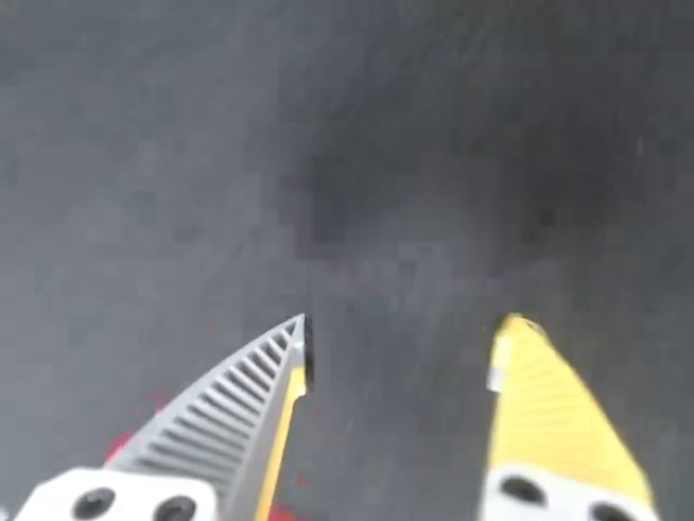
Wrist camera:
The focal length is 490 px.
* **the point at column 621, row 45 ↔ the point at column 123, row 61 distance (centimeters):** 11.2
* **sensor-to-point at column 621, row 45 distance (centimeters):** 11.1
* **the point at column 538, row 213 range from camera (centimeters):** 12.9
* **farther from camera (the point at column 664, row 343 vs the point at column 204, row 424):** point at column 664, row 343
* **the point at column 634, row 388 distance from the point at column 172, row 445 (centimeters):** 14.4
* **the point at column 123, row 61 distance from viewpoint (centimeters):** 11.0
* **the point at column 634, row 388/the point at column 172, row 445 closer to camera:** point at column 172, row 445
